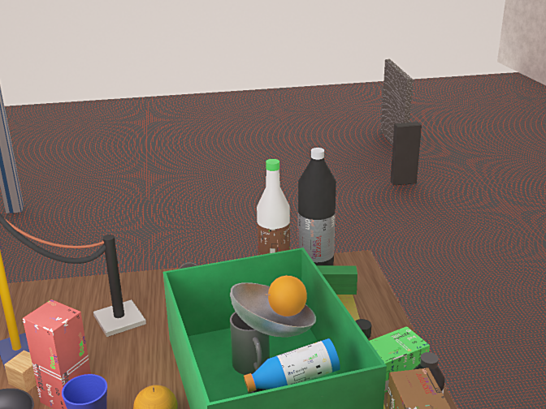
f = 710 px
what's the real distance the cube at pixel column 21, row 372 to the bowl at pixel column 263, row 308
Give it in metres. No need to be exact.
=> About 0.5 meters apart.
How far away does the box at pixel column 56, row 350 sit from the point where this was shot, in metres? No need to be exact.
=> Roughly 1.2 meters.
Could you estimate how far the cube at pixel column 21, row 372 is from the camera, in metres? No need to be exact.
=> Maybe 1.3 meters.
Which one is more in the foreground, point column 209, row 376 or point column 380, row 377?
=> Point column 380, row 377 is in front.
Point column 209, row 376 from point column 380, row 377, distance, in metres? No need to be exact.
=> It comes to 0.4 meters.
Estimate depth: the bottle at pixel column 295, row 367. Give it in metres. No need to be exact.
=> Its depth is about 1.2 meters.
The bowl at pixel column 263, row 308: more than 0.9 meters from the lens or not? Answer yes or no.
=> yes
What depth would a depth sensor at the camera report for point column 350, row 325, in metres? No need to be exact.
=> It's roughly 1.3 meters from the lens.
